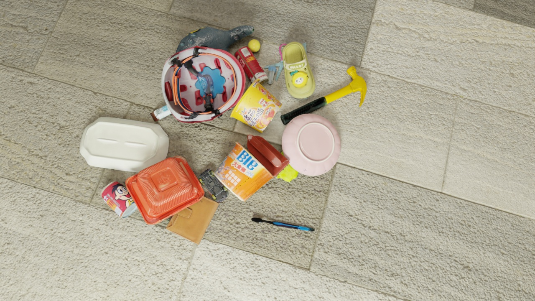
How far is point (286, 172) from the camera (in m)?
1.141
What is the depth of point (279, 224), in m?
1.116
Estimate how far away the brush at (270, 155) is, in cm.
113.0
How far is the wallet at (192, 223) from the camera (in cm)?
110.9
